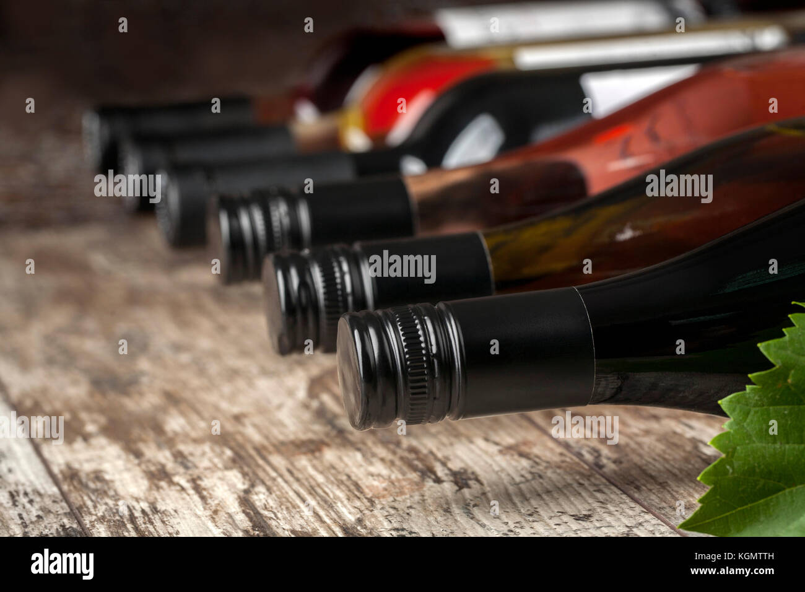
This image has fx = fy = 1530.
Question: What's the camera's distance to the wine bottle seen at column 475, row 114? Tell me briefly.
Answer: About 55.1 cm from the camera.

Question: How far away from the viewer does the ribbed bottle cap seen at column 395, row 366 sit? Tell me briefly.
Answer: It's 36.4 cm away.

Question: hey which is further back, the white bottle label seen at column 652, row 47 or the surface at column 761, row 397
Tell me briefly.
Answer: Looks like the white bottle label seen at column 652, row 47.

